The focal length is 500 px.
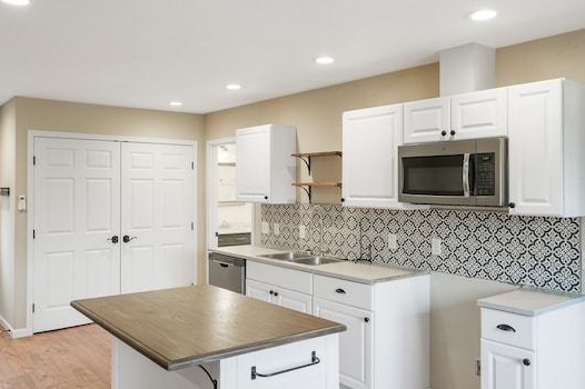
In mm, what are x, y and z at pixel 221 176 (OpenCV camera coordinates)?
(-1008, -263, 7172)

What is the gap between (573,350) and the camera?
290 centimetres

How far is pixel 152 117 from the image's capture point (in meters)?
6.00

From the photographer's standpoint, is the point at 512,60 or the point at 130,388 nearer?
the point at 130,388

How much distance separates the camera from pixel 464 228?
11.6 feet

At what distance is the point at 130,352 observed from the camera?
8.76ft

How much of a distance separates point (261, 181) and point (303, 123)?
0.70m

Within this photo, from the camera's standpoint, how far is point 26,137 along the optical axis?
512cm

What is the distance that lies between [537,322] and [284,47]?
2.25 metres

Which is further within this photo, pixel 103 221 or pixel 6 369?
pixel 103 221

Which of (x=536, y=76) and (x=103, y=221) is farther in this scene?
(x=103, y=221)

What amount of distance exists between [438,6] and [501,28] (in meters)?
0.58

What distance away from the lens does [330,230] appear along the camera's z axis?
459cm

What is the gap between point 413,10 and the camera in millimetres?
2680

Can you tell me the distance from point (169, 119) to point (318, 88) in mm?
2225

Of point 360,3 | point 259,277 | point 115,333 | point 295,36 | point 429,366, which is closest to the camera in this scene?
point 115,333

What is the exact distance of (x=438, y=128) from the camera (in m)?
3.33

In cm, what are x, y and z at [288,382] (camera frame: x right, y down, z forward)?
(-2, 77, 209)

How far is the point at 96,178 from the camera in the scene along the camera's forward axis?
18.4 ft

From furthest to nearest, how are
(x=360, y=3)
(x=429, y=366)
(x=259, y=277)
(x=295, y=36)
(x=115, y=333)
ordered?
(x=259, y=277), (x=429, y=366), (x=295, y=36), (x=360, y=3), (x=115, y=333)

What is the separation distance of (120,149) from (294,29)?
3434 mm

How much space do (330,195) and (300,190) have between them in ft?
1.42

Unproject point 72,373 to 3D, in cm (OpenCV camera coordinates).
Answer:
(-180, 147, 413)
